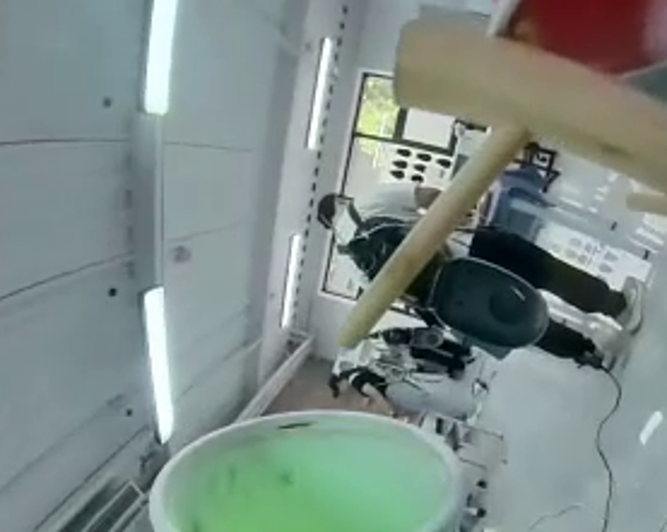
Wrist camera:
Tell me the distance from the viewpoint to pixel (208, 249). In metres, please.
3.4 m
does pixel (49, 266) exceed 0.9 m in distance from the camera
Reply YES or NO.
YES
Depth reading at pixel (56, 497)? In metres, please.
1.8 m
